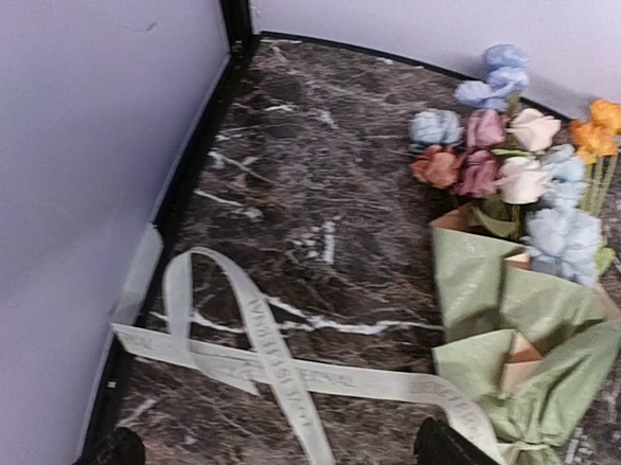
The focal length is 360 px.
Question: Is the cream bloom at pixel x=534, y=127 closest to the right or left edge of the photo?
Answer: right

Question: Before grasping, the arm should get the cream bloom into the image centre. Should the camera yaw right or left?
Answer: right

